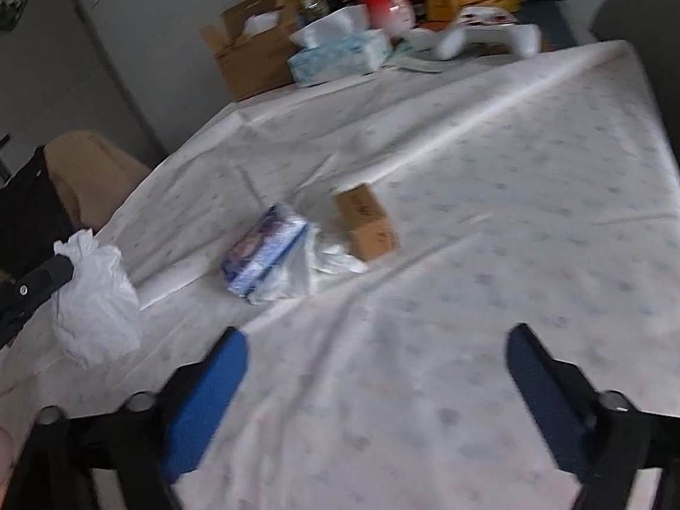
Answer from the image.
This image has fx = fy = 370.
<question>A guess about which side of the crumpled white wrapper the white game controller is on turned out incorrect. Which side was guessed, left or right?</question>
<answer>left</answer>
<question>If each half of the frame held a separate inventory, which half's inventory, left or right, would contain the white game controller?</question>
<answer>right</answer>
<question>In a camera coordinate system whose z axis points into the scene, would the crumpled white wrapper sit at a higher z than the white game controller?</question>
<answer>no</answer>
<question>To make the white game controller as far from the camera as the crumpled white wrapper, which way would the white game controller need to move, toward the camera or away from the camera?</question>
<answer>toward the camera</answer>
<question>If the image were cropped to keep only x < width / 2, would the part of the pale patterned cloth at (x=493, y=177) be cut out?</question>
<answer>yes</answer>
